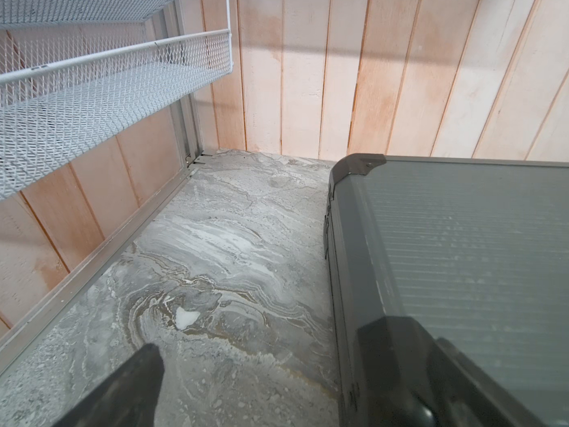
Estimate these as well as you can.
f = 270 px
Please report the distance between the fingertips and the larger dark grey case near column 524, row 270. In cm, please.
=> 13.8
